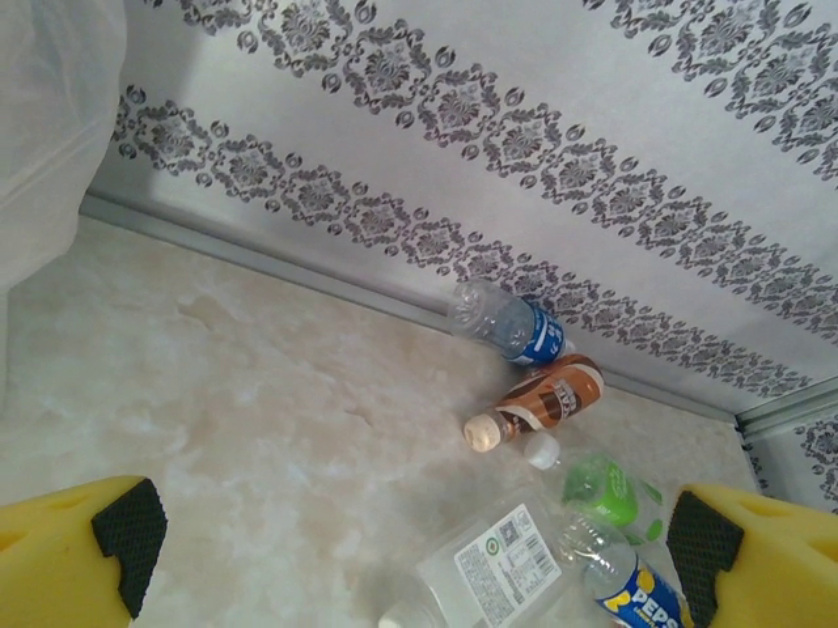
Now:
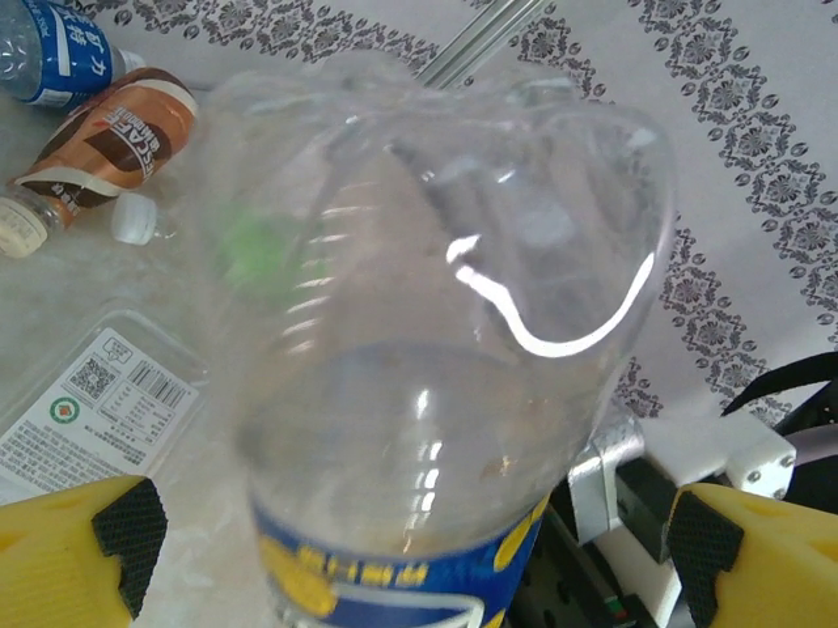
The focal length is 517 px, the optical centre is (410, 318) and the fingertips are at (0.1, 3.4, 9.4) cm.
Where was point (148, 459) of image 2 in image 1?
[525, 604]
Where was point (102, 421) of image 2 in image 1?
[507, 564]
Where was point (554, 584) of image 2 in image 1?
out of view
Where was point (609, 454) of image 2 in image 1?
out of view
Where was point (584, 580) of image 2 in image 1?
out of view
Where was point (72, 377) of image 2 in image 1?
[500, 527]
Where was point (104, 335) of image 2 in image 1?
[520, 507]
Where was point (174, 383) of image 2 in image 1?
[548, 558]
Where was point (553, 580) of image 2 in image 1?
out of view
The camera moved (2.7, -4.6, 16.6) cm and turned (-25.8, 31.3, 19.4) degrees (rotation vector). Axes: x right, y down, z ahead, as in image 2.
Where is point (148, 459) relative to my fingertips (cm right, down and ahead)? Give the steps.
In image 1: (525, 604)
Lens distortion: small
Without the rotation = (525, 604) rotated by (25.8, -31.3, -19.4) degrees = (281, 345)
Shift in x = 281 - 148 = 133 px
Pixels from centre = 281 - 410 = -129 px
Depth = (focal length * move right - pixels from centre * move ahead) / shift = (517 * 2.7 - (-129) * 16.6) / 133 = (1395.9 - (-2141.4)) / 133 = 3537.3 / 133 = 26.6 cm
Right of the camera ≈ -13.6 cm
Down from the camera ≈ 7.4 cm
Offset = (right, down, depth) - fingertips = (-13.6, 7.4, 26.6) - (0.1, 3.4, 9.4) = (-13.7, 4.0, 17.2) cm
Would closing now pinch that exact spot? no
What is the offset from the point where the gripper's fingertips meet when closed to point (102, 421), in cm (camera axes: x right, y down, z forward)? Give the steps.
In image 1: (507, 564)
Lens distortion: small
Without the rotation = (507, 564) rotated by (25.8, -31.3, -19.4) degrees = (254, 322)
Shift in x = 254 - 102 = 152 px
Pixels from centre = 254 - 410 = -156 px
Depth = (focal length * move right - pixels from centre * move ahead) / shift = (517 * 2.7 - (-156) * 16.6) / 152 = (1395.9 - (-2589.6)) / 152 = 3985.5 / 152 = 26.2 cm
Right of the camera ≈ -15.8 cm
Down from the camera ≈ 5.3 cm
Offset = (right, down, depth) - fingertips = (-15.8, 5.3, 26.2) - (0.1, 3.4, 9.4) = (-15.9, 1.9, 16.8) cm
Would closing now pinch that exact spot? no
